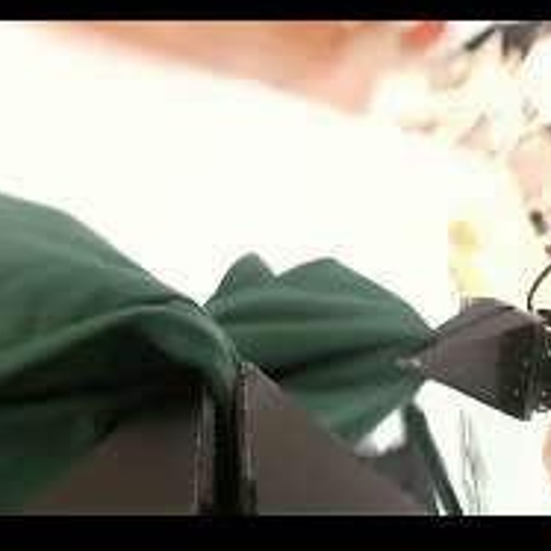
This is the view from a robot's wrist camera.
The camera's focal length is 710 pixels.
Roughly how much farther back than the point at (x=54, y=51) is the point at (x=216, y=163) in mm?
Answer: 180
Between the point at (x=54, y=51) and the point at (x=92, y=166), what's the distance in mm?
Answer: 129
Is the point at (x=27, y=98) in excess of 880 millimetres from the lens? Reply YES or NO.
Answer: NO
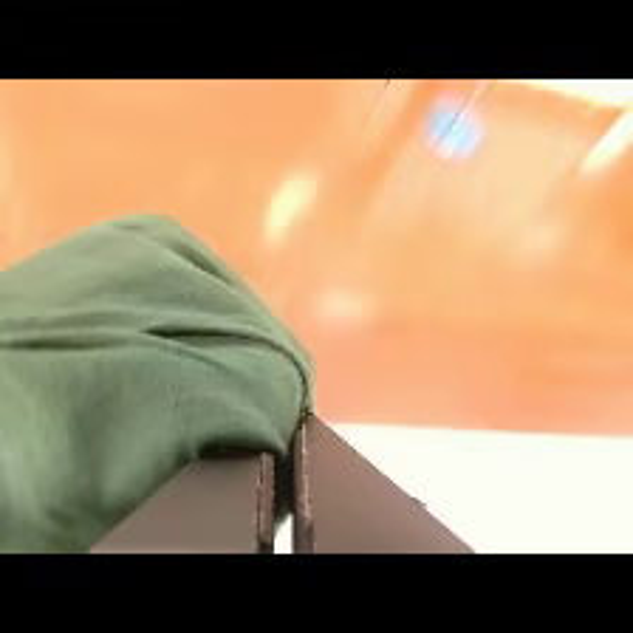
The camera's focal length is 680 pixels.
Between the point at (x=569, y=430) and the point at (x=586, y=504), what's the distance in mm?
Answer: 97
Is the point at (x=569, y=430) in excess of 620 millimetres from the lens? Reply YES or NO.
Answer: YES
